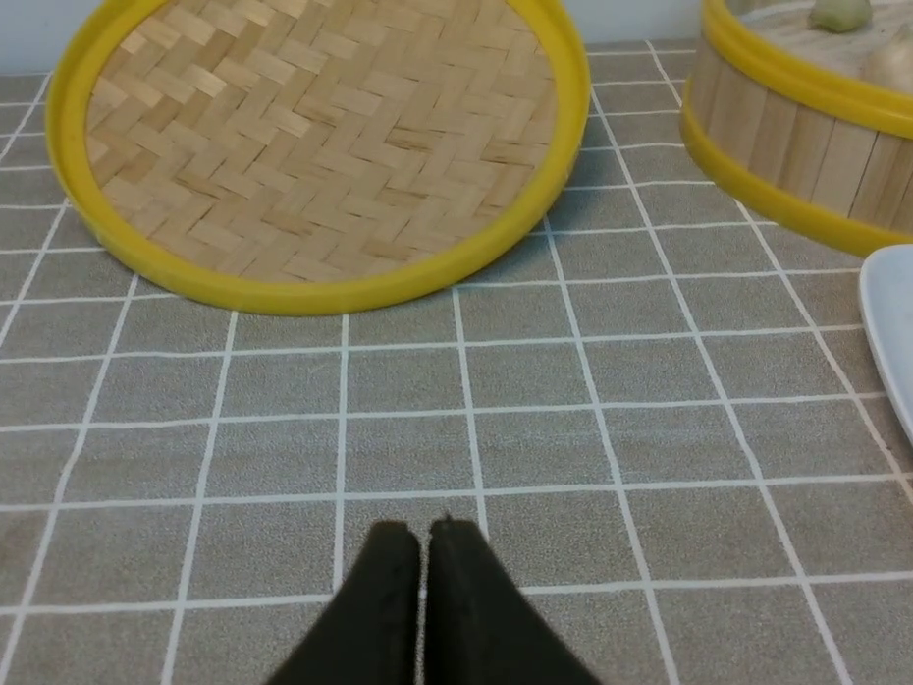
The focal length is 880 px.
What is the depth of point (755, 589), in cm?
26.9
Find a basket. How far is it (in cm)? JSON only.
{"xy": [812, 157], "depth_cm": 38.8}
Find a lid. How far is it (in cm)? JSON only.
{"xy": [322, 147], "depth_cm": 44.2}
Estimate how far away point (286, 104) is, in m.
0.458
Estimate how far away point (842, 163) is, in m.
0.379
